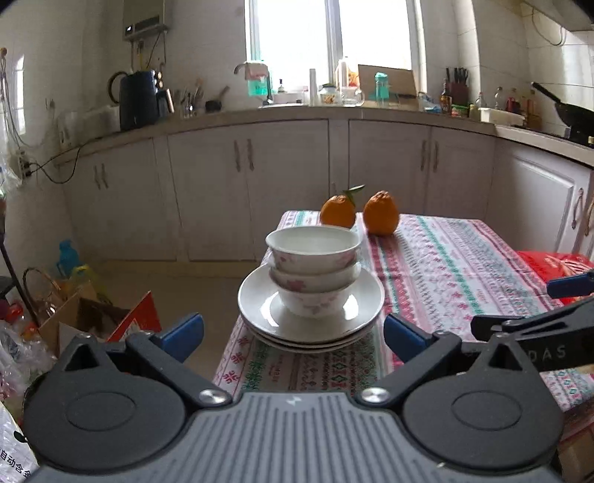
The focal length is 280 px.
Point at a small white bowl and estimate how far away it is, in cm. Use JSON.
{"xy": [326, 282], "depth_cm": 28.3}
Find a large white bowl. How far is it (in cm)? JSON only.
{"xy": [310, 259], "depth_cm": 27.3}
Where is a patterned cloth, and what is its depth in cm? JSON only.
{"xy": [442, 272], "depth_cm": 44.2}
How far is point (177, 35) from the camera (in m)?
1.229
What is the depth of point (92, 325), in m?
0.788
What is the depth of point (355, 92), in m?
1.111
